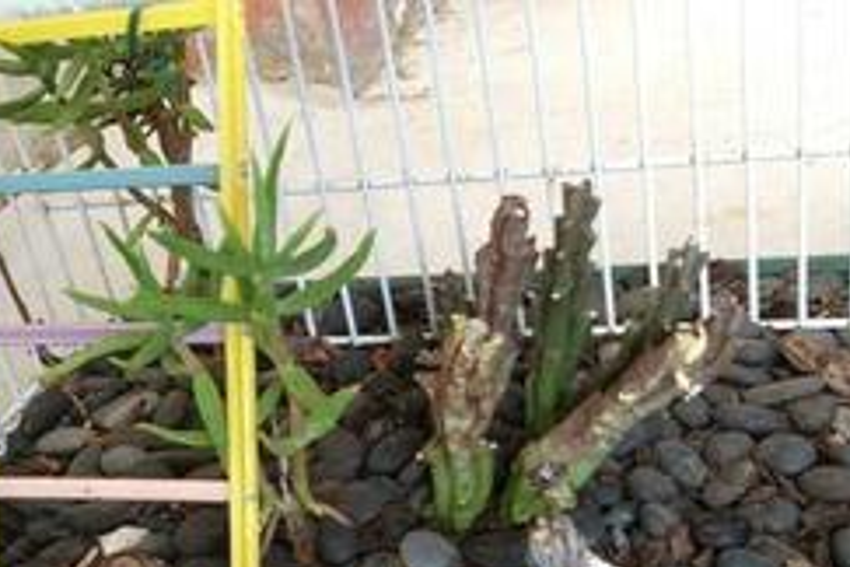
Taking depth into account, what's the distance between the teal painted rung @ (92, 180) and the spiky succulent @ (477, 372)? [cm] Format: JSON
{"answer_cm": 12.3}

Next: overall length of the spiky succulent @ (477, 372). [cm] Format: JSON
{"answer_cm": 9.7}

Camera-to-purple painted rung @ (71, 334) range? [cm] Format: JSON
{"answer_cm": 65.8}

